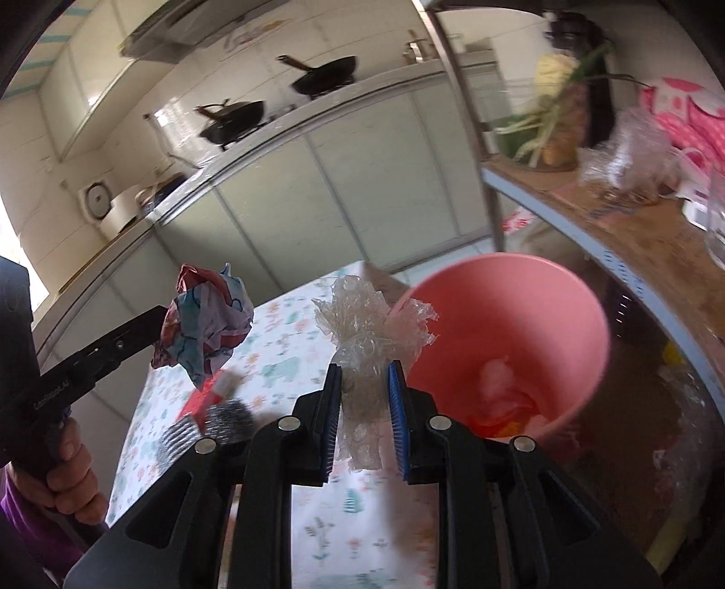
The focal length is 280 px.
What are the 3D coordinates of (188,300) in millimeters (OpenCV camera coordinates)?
(-97, 1, 133)

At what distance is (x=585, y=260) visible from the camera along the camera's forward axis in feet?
1.53

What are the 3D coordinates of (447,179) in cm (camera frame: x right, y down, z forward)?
(31.8, -45.9, 96.5)

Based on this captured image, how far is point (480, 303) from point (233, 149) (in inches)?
37.60

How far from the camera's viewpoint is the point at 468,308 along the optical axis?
34.9cm

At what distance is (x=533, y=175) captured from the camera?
1.184ft

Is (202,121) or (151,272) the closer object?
(151,272)

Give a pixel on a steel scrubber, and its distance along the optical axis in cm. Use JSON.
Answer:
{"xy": [222, 426], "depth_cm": 24.5}

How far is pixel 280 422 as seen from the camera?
3.08 inches

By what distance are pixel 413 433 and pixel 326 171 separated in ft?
3.27

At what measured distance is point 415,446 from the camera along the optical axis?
2.84 inches

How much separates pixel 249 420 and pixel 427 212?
992mm

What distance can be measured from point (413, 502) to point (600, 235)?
32.6cm

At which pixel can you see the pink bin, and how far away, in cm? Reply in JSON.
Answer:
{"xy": [535, 317], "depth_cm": 31.3}

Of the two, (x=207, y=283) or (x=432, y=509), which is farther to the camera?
(x=432, y=509)

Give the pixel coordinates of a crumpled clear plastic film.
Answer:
[363,335]

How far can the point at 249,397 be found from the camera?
1.038 ft

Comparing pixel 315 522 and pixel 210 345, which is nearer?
pixel 210 345

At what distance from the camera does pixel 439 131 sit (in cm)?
85.0

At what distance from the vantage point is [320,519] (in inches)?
6.78
